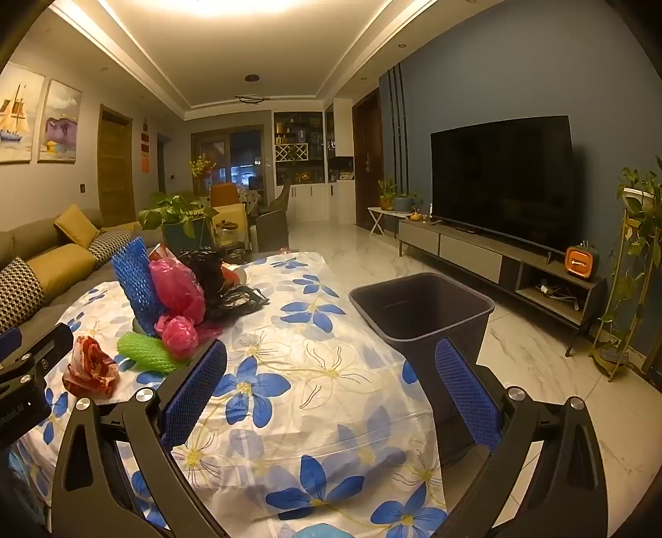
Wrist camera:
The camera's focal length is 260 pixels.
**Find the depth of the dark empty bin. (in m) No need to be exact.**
0.6 m.

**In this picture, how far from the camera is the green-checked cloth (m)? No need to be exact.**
I'd need a view that shows the green-checked cloth, and this one doesn't.

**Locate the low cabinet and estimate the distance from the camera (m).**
496,257, 1.3 m

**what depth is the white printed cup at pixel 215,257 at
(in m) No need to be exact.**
I can't tell, because I don't see any white printed cup.

